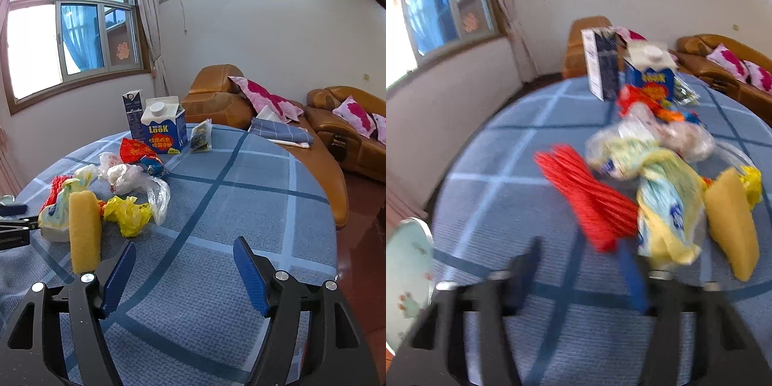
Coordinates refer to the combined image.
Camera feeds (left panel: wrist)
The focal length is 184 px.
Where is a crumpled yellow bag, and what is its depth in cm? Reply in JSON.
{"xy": [128, 215], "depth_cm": 17.9}
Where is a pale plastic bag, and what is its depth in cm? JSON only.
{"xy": [57, 214], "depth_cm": 18.1}
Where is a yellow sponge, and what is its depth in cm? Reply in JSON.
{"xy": [85, 228], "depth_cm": 16.4}
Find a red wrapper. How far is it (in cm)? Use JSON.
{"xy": [134, 150], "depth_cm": 32.7}
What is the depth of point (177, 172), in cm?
29.8
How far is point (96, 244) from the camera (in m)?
0.166
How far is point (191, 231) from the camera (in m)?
0.193
